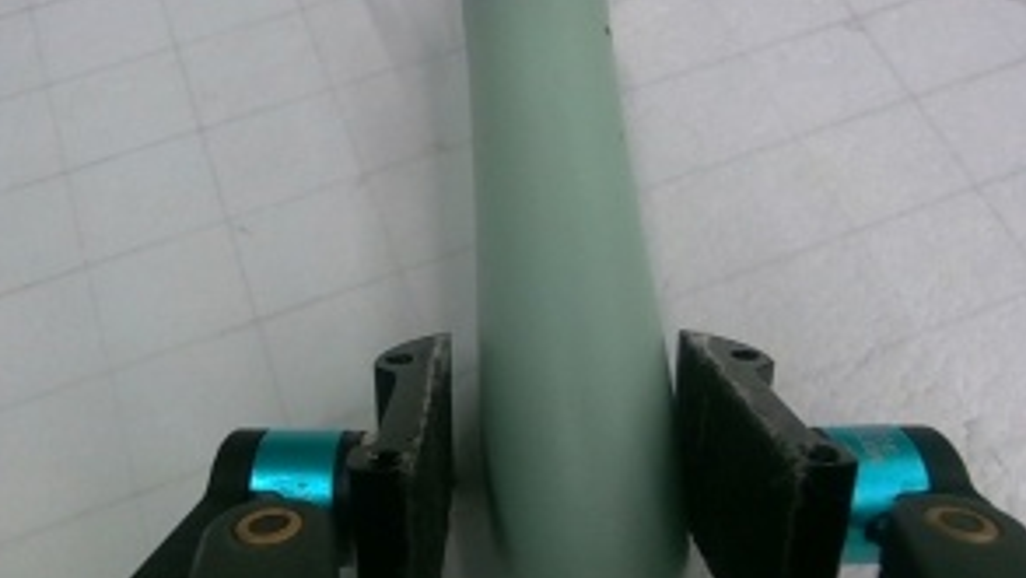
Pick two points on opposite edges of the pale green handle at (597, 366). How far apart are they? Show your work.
True size ≈ 2.1 cm
Opposite edges: (485, 377), (662, 360)
Size in pixels = √((662 − 485)² + (377 − 360)²) = 178 px
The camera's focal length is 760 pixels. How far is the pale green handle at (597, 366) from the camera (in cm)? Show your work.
Depth = focal length × true size ÷ size in pixels = 760 × 2.1 ÷ 178 = 9.0 cm
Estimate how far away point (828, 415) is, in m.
0.113
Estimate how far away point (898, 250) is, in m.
0.123
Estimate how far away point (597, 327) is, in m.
0.087
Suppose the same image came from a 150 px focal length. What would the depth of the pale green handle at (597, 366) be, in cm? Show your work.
Depth = focal length × true size ÷ size in pixels = 150 × 2.1 ÷ 178 = 1.8 cm
